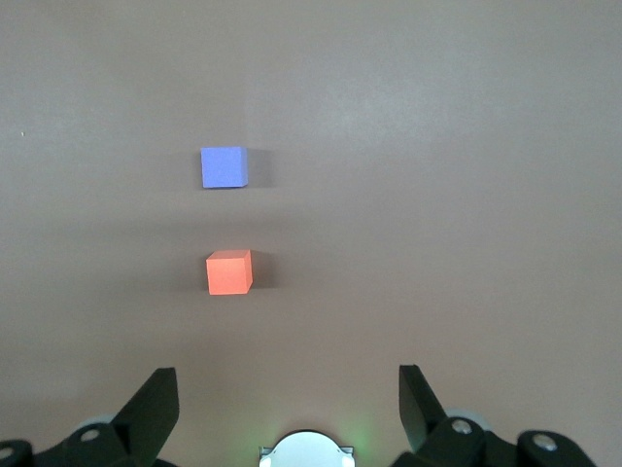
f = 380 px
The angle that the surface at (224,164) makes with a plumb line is 90 degrees.
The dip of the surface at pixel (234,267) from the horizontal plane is 2 degrees.
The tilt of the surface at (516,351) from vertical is 90 degrees.
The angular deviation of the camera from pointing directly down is 12 degrees.
